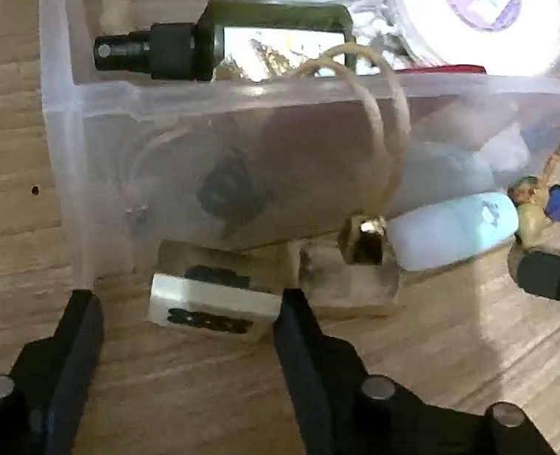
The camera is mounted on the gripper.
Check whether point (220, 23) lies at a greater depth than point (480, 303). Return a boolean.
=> false
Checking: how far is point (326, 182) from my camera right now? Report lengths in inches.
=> ~4.8 inches
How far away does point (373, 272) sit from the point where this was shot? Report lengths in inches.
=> ~5.8 inches
